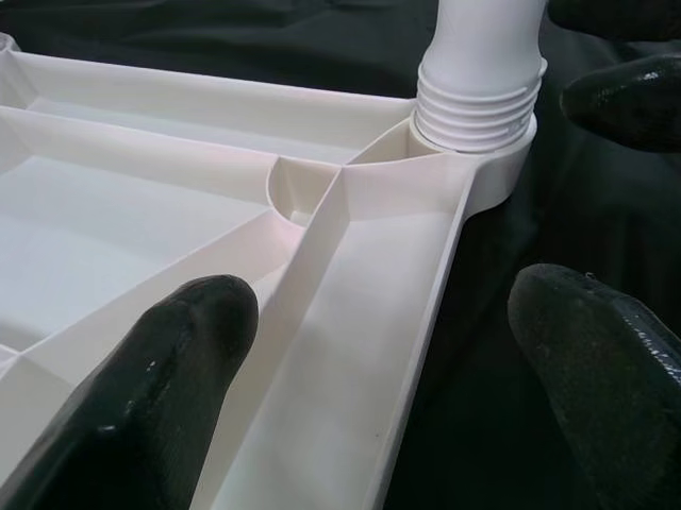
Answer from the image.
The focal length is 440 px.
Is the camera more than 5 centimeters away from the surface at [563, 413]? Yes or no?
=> yes
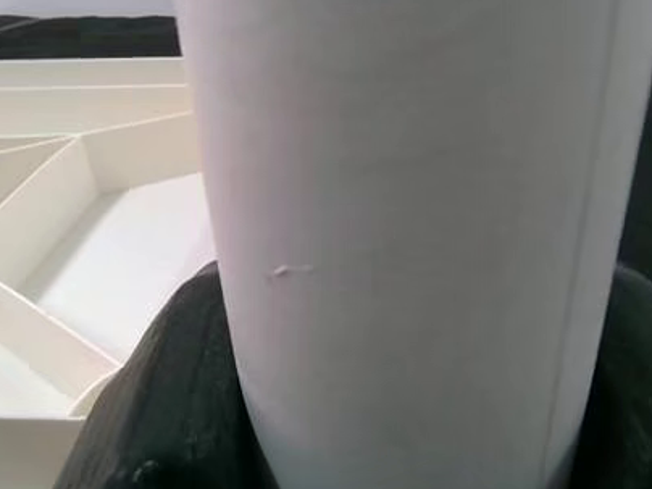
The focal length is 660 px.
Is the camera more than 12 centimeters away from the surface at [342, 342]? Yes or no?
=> no
